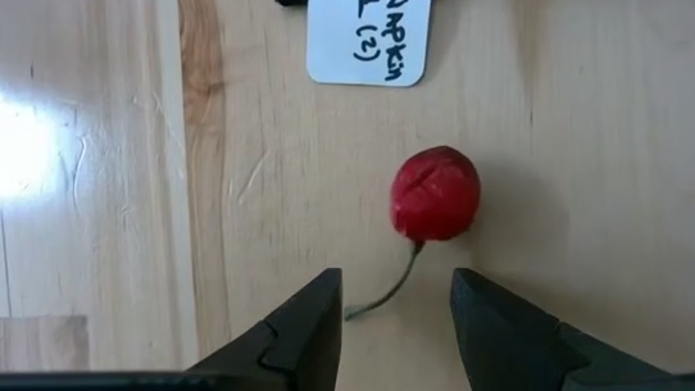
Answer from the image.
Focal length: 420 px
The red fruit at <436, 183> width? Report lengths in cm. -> Approximately 2.1 cm
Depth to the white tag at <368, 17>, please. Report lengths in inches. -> Approximately 4.6 in
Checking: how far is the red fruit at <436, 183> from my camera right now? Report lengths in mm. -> Approximately 98 mm
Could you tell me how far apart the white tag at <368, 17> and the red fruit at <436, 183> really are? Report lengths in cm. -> Approximately 5.5 cm
